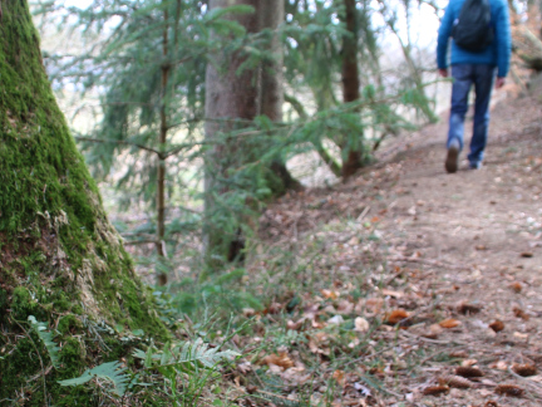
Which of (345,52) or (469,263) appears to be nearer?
(469,263)

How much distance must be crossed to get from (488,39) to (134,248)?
201 inches

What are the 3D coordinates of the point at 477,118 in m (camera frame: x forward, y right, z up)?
(8.44, 2.58, 1.03)

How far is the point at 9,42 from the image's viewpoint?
2105 millimetres

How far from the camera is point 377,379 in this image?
9.58ft

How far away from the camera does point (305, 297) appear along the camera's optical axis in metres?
4.24

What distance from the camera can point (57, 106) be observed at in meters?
2.30

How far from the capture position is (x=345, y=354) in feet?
10.6

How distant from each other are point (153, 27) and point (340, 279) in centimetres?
214

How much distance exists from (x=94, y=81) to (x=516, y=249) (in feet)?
12.3

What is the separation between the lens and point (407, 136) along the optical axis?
14.1 meters

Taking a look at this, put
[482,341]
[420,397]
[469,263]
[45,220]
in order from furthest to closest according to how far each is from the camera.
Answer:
[469,263], [482,341], [420,397], [45,220]

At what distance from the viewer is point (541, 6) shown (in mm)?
12410

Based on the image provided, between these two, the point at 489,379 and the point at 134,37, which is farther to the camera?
the point at 134,37

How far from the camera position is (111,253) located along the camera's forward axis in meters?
2.20

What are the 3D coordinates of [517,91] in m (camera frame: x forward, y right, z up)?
(16.09, 5.83, 2.60)

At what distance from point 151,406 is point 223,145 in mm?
3842

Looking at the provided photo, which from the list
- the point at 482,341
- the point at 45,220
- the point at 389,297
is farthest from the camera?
the point at 389,297

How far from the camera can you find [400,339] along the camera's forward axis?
347 centimetres

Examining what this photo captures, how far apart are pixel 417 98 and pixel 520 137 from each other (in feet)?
22.0

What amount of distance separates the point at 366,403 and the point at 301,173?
274 inches

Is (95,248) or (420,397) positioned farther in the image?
(420,397)

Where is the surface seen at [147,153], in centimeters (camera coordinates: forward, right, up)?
(614, -119, 46)
